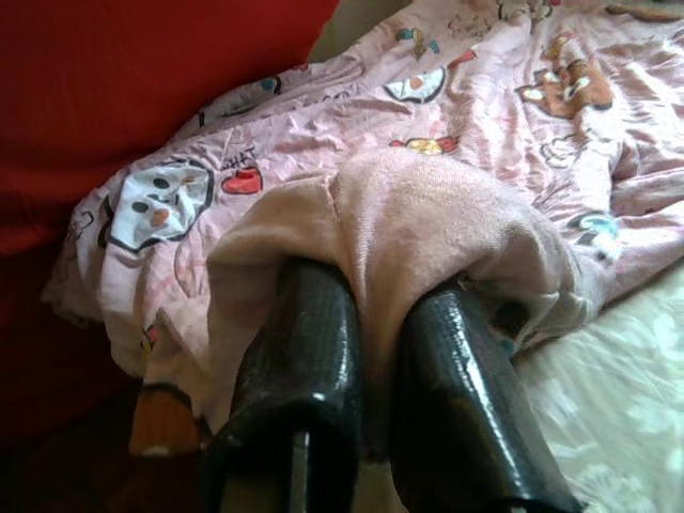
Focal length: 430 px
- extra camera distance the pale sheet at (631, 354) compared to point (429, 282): 342 mm
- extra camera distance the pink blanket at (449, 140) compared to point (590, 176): 124 mm
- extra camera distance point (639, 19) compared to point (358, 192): 895 mm
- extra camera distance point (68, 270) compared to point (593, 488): 289 mm
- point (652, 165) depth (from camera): 557 mm
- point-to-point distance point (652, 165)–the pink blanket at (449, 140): 277 mm
